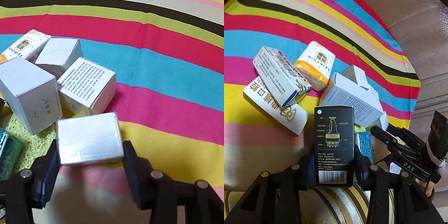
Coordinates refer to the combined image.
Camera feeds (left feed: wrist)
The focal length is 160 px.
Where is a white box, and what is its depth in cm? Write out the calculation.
Pixel: (88, 138)
Opposite edges: (57, 144), (120, 136)
Size in pixels = √((120 − 57)² + (144 − 136)²) = 64 px
True size ≈ 4.4 cm
Distance from the camera = focal length × true size ÷ size in pixels = 160 × 4.4 ÷ 64 = 11.0 cm
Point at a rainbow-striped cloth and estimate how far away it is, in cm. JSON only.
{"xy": [167, 26], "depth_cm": 22.0}
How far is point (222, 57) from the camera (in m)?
0.179
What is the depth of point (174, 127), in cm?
14.3
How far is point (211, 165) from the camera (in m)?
0.117
